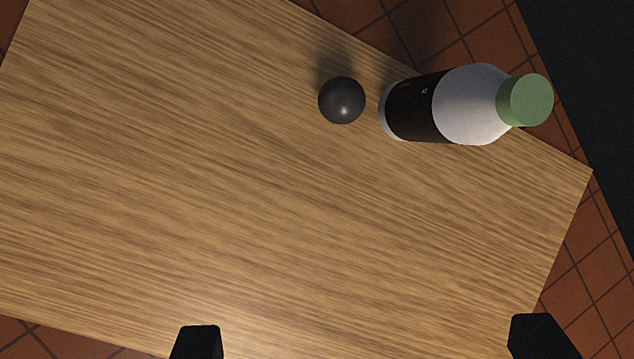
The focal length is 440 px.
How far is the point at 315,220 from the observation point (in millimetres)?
392

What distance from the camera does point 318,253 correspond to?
1.300 feet

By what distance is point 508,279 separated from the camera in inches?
17.92

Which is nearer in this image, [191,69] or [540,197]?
[191,69]

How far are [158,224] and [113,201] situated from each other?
38mm

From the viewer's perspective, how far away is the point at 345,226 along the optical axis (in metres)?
0.400

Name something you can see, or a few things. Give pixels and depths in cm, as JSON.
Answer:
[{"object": "bottle", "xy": [463, 105], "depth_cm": 28.1}, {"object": "ball", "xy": [342, 100], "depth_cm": 34.6}]

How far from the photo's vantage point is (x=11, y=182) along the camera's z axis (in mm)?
326

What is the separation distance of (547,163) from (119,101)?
406 millimetres

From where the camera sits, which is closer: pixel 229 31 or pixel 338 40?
pixel 229 31

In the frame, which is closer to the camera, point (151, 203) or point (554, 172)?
point (151, 203)

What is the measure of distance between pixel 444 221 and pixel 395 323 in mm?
109

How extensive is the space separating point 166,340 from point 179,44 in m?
0.241

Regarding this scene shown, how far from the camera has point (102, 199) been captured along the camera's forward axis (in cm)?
34.3

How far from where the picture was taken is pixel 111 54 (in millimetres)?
334

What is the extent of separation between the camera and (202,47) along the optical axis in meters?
0.351

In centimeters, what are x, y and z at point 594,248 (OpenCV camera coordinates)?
(30.4, 7.6, 48.5)

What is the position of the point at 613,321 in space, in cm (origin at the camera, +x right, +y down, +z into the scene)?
(33.7, 16.2, 50.4)
